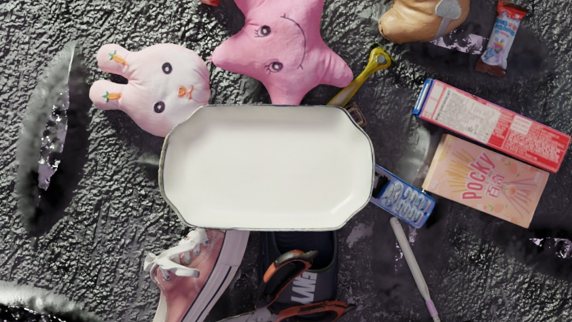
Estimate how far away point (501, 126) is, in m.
0.817
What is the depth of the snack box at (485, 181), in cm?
86.5
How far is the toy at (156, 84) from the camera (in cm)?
81.1
